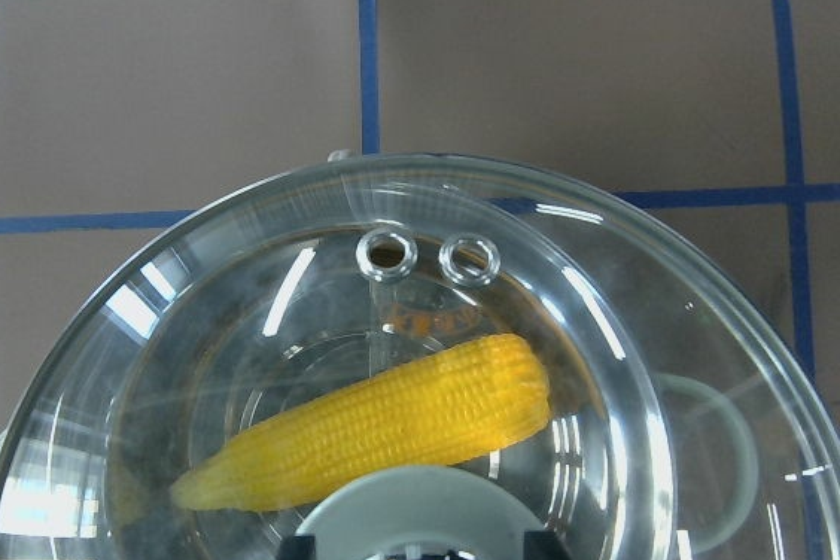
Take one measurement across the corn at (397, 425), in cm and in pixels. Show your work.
Physical size ≈ 15.3 cm
Opposite edges: (176, 503), (544, 374)
Apparent size = √((544 − 176)² + (503 − 374)²) = 390 px
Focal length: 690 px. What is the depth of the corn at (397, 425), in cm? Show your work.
Distance = focal length × physical size ÷ apparent size = 690 × 15.3 ÷ 390 = 27.1 cm
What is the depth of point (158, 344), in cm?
24.7
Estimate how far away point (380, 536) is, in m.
0.162
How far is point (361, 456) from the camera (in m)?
0.279
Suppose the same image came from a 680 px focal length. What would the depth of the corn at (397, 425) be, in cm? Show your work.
Distance = focal length × physical size ÷ apparent size = 680 × 15.3 ÷ 390 = 26.7 cm
